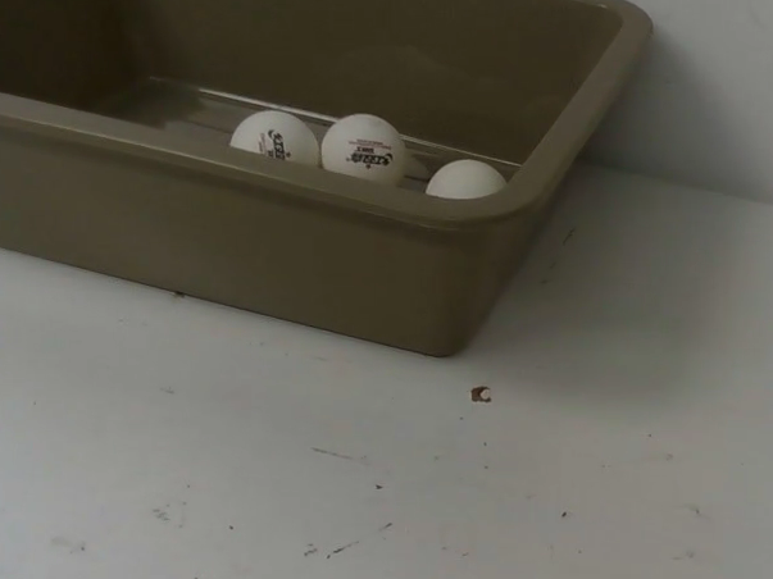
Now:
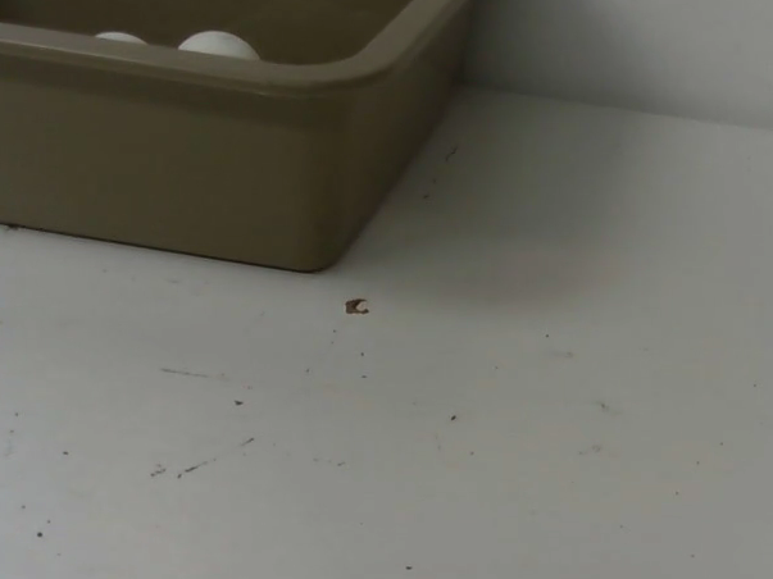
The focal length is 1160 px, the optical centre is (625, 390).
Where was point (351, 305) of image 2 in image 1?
[476, 393]
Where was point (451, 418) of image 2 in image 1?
[562, 516]
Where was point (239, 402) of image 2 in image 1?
[377, 487]
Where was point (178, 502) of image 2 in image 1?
out of view
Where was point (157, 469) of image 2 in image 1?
[307, 549]
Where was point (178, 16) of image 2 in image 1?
[328, 83]
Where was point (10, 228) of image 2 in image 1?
[180, 296]
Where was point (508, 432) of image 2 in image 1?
[611, 534]
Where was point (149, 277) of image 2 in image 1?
[300, 354]
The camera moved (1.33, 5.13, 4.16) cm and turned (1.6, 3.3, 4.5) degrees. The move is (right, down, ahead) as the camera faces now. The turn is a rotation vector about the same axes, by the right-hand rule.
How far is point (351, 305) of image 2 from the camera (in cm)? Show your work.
Same point in image 1: (476, 393)
Lens distortion: small
Corrected for the turn = (476, 393) rotated by (-1.6, -3.3, -4.5) degrees = (409, 440)
Shift in y = 440 - 305 = 135 px
Pixels from centre = 440 - 390 = 50 px
Depth = (focal length × move down - pixels from centre × move ahead) / shift = (1160 × 5.13 - 50 × 4.16) / 135 = (5950.8 - 208) / 135 = 5742.8 / 135 = 42.5 cm
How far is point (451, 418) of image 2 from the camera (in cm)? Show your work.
Same point in image 1: (562, 516)
Lens distortion: small
Corrected for the turn = (562, 516) rotated by (-1.6, -3.3, -4.5) degrees = (506, 557)
Shift in y = 557 - 418 = 139 px
Pixels from centre = 557 - 390 = 167 px
Depth = (focal length × move down - pixels from centre × move ahead) / shift = (1160 × 5.13 - 167 × 4.16) / 139 = (5950.8 - 694.72) / 139 = 5256.08 / 139 = 37.8 cm
